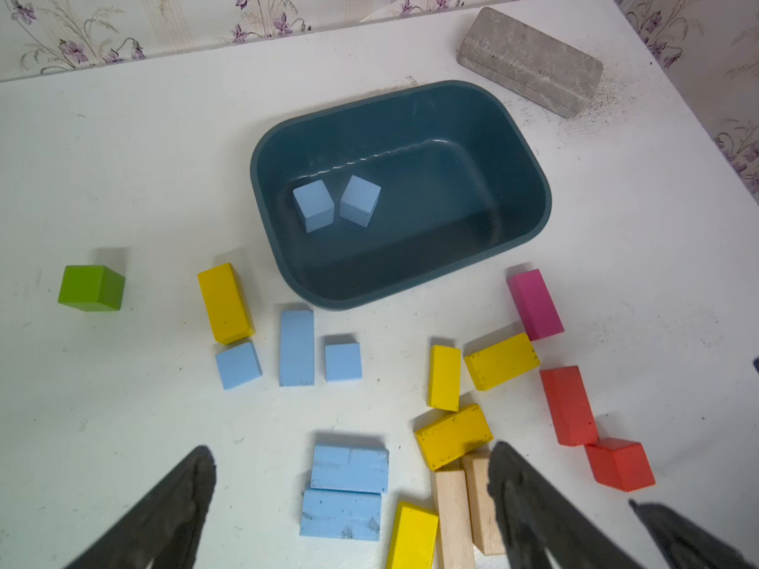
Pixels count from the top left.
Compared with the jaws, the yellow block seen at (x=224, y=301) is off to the left.
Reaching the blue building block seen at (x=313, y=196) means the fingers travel 3.7 cm to the left, 1.9 cm up and 23.3 cm forward.
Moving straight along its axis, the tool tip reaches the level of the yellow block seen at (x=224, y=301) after 16.5 cm.
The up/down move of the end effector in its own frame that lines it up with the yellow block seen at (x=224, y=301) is 4.5 cm down.
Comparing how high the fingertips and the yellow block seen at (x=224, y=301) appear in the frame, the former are lower.
